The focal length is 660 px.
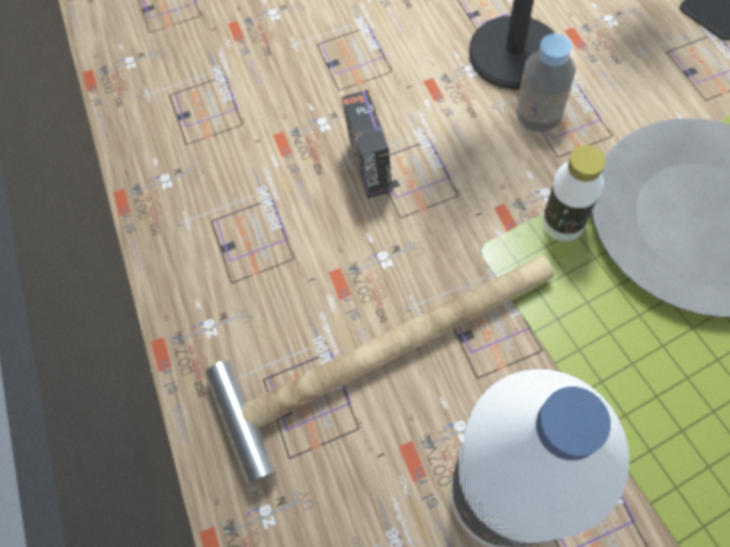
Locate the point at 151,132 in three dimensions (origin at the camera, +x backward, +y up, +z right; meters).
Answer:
(-0.757, 0.162, -0.244)

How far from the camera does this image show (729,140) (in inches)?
26.46

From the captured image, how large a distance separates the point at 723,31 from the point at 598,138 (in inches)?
8.42

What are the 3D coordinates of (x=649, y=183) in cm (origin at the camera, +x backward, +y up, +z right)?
(-67.1, 9.4, 29.6)

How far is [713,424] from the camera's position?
0.575m

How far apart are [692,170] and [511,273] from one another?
236mm

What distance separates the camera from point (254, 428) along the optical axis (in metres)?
0.587

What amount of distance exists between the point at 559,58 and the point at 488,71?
12.5cm

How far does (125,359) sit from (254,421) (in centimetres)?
12.3

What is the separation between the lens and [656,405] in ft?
1.921

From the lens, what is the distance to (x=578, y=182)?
571mm

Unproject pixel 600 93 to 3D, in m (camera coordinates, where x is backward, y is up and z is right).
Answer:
(-0.729, 0.204, 0.267)

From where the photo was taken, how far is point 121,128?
763 mm

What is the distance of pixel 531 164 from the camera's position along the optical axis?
699mm

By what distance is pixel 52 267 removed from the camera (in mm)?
493

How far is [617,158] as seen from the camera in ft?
2.204
